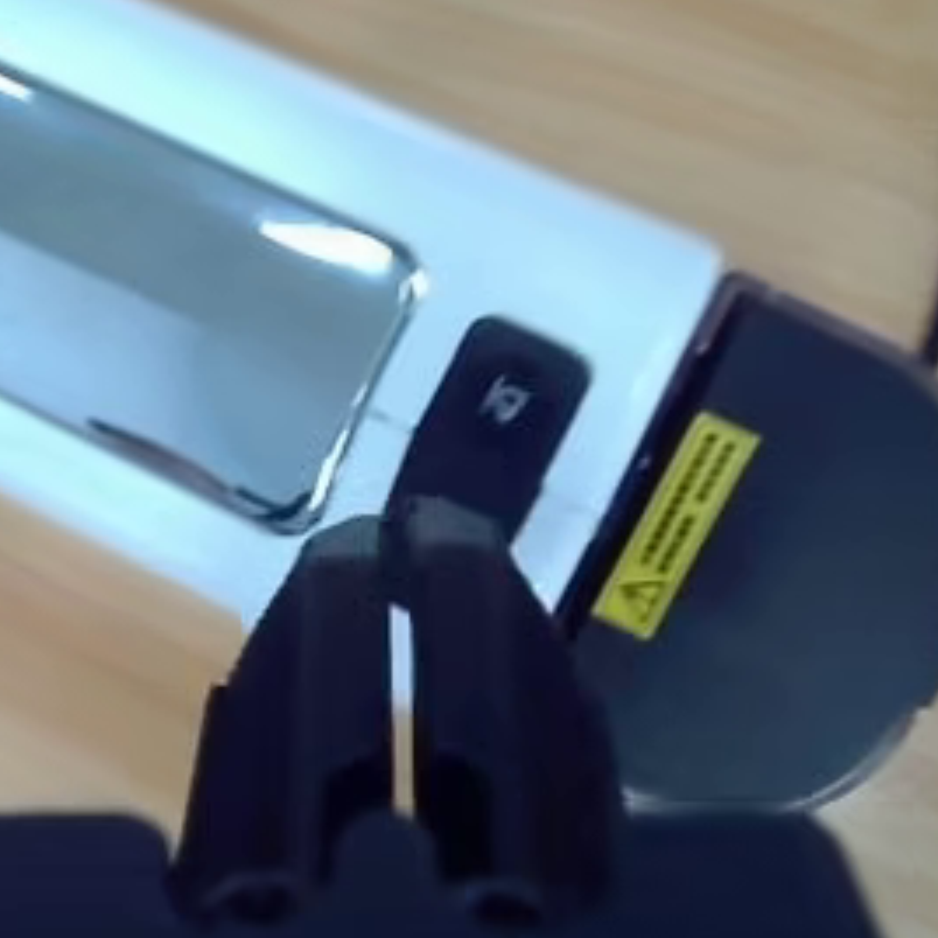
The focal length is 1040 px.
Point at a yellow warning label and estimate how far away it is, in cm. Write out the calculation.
Location: (715, 453)
Edge pixels: (621, 626), (730, 423)
Apparent size = sqrt((730 - 621)^2 + (626 - 423)^2) = 230 px
Actual size: about 4.5 cm
Distance = focal length * actual size / apparent size = 1040 * 4.5 / 230 = 20.3 cm
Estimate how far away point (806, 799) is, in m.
0.206
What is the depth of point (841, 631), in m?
0.201
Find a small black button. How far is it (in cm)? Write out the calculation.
Location: (512, 390)
Edge pixels: (431, 403), (552, 459)
Apparent size = sqrt((552 - 431)^2 + (459 - 403)^2) = 133 px
Actual size: about 2.0 cm
Distance = focal length * actual size / apparent size = 1040 * 2.0 / 133 = 15.6 cm
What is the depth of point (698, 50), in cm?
35.1
